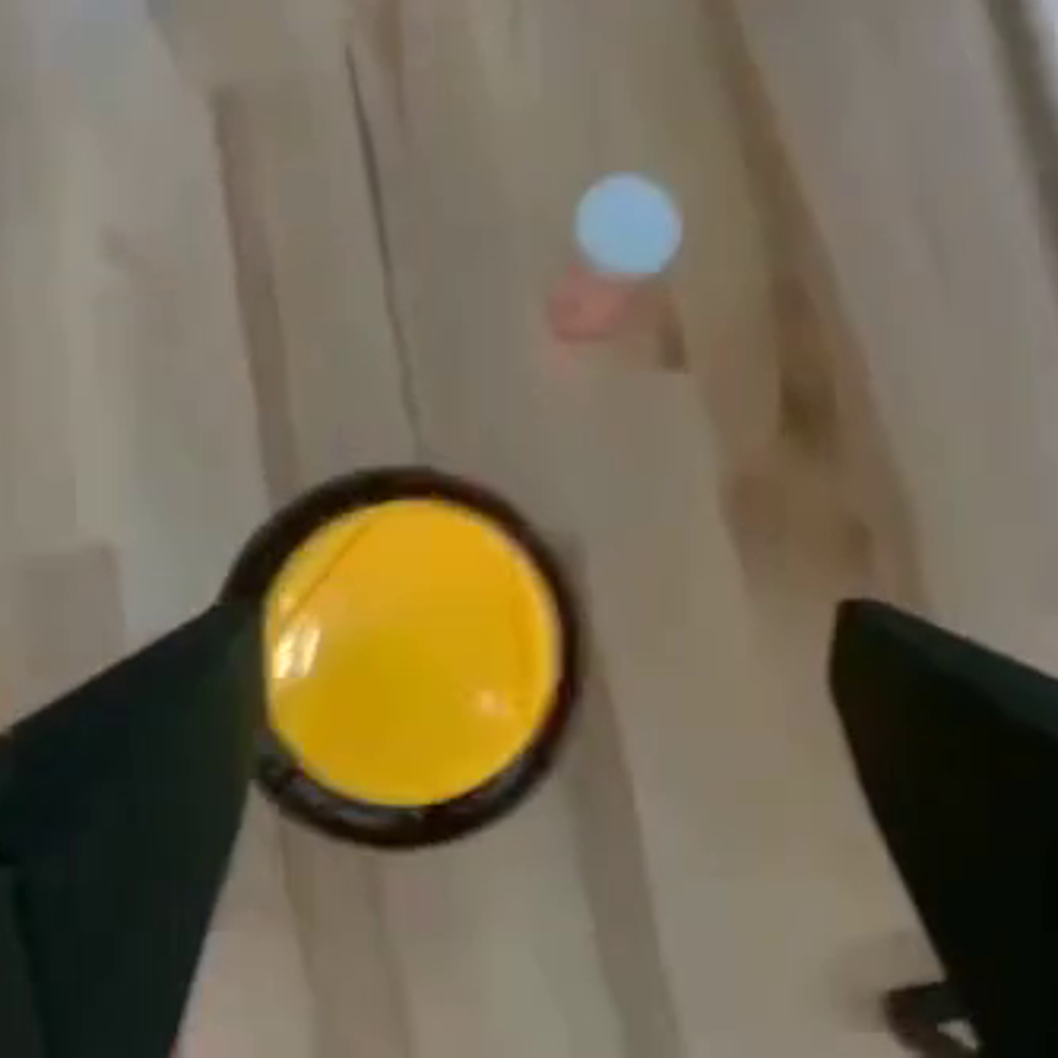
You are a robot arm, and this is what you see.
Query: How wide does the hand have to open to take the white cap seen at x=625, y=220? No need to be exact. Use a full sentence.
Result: The width of the white cap seen at x=625, y=220 is 0.03 metres.
